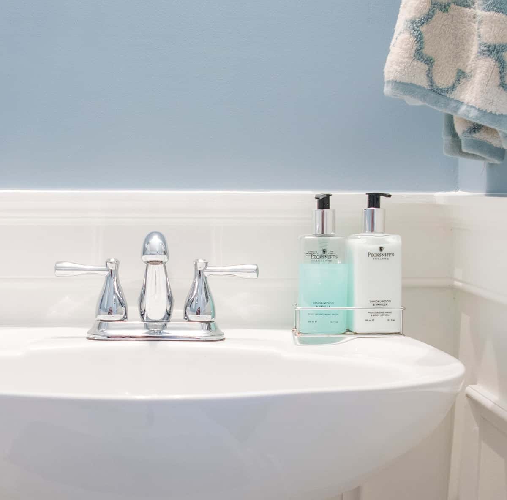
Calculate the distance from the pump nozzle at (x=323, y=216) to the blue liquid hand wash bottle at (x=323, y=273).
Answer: About 0.070 metres
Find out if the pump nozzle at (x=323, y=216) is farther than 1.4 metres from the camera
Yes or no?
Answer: No
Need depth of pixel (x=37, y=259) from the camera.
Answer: About 1.138 metres
